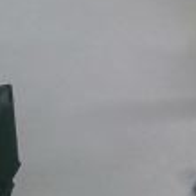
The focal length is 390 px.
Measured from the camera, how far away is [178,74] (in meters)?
0.216

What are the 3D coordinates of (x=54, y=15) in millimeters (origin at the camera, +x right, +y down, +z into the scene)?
(-22, -42, 203)

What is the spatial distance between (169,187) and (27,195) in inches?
2.45

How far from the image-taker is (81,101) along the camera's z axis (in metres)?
0.175

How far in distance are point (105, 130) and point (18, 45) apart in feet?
0.180

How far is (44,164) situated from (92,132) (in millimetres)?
28

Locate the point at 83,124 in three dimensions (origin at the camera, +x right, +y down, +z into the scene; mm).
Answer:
(-6, 12, 168)

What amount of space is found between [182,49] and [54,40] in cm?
8.2

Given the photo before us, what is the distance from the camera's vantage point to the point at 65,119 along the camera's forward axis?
16.6 cm

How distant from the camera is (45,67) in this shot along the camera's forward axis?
0.179 m

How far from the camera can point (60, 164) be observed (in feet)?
0.498

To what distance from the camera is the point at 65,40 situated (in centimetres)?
19.5

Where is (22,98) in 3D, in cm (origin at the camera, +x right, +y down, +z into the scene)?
(-3.1, 0.0, 16.4)

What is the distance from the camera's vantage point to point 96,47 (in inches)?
7.93

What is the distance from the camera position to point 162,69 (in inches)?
8.39

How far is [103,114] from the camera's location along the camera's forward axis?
0.578 feet

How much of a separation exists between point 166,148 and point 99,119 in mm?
34
